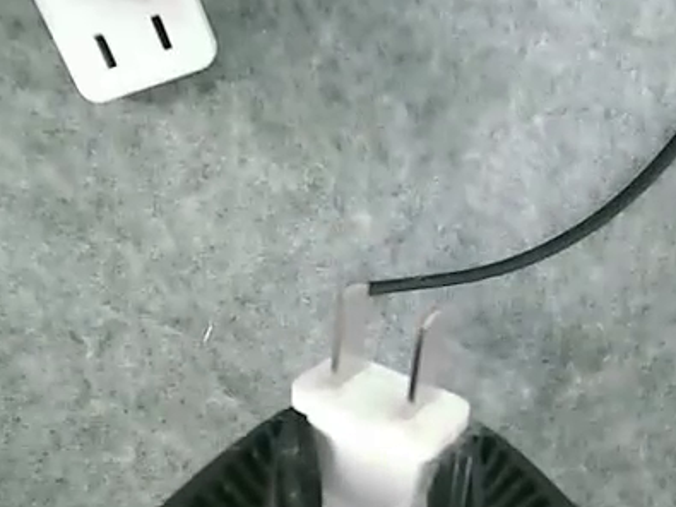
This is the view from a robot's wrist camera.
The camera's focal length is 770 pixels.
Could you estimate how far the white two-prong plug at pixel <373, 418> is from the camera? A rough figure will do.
0.11m
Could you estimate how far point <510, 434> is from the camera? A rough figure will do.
0.23m
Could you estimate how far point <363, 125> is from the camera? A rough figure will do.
0.20m
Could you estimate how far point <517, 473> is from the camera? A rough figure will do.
0.10m
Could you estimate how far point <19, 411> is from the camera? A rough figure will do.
0.21m
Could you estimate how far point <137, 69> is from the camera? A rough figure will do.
0.17m
